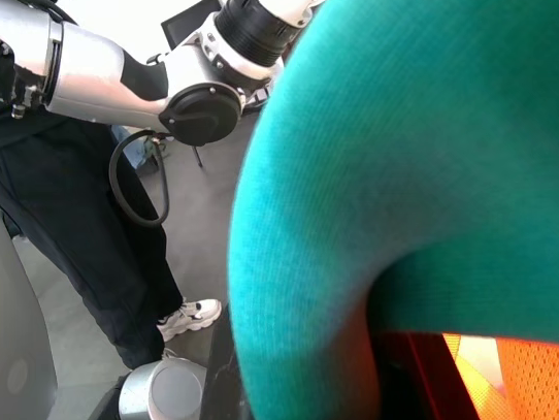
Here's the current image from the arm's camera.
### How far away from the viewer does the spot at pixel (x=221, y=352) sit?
67 mm, roughly.

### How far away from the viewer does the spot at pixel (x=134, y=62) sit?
318 mm, roughly.

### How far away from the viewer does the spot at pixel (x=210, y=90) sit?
326 mm, roughly.

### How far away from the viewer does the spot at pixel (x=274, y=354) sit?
53 mm, roughly.

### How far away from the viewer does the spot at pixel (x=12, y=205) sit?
772 mm, roughly.

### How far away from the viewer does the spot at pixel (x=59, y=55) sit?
282 mm, roughly.

